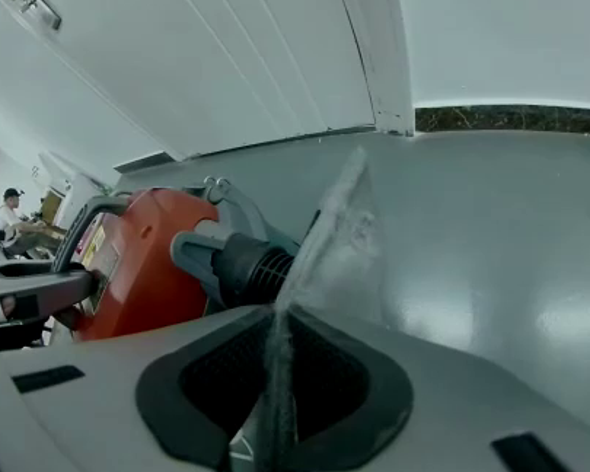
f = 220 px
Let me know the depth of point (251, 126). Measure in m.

0.697

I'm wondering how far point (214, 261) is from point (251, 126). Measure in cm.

67.7

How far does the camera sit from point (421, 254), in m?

0.465

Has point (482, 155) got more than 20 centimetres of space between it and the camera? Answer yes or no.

yes

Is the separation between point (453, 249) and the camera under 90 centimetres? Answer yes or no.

yes

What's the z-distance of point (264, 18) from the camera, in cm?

33.7

